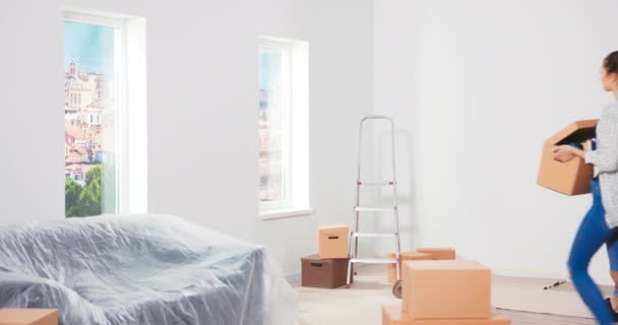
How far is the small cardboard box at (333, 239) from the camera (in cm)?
577.3
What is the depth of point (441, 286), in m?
3.486
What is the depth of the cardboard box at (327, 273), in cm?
579.3
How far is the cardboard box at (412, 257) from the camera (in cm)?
573.4
